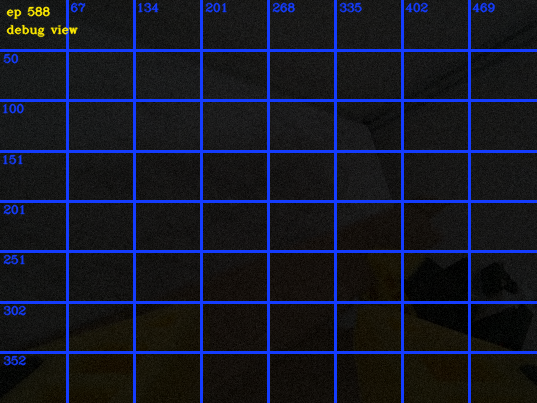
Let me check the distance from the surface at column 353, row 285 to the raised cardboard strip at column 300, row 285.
4.5 cm
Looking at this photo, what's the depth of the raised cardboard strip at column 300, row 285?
22.6 cm
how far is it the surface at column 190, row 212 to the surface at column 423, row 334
33.5 cm
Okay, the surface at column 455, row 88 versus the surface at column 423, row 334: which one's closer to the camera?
the surface at column 423, row 334
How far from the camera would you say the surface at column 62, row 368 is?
6.2 cm
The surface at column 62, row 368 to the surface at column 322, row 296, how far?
18.2 cm
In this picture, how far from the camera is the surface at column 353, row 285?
25.0 cm
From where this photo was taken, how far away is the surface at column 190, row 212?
38.9 cm
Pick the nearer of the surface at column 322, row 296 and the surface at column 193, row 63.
the surface at column 322, row 296
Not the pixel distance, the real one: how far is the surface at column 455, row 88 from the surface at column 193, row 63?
49.0 cm
